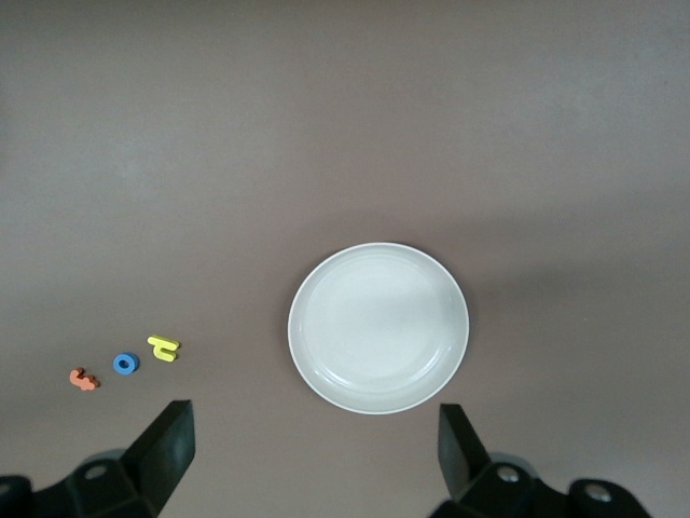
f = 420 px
What's the spacing between the jaw tips and the plate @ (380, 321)? Approx. 31.3 centimetres.
